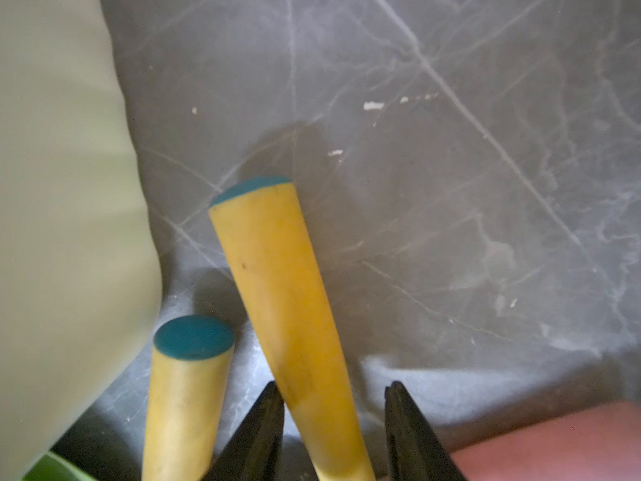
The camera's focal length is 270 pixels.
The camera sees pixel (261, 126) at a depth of 3.5 in.
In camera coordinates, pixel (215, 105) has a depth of 3.4 in.
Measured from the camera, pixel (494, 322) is 3.9 in away.
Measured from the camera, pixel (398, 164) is 3.5 in away.
